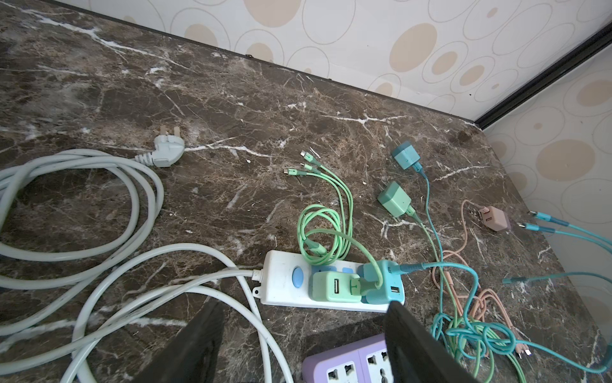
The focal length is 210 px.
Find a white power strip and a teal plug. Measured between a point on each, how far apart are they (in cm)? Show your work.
White power strip: at (277, 291), depth ≈ 22.7 cm
Teal plug: at (394, 198), depth ≈ 36.0 cm
Gap in the image plane ≈ 20.1 cm
Depth gap = 36.0 - 22.7 = 13.3 cm
Straight-line distance = sqrt(gap in the image plane^2 + depth gap^2) = sqrt(20.1^2 + 13.3^2) = 24.1 cm
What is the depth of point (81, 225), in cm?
21.4
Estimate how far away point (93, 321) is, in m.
0.189
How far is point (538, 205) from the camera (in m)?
0.615
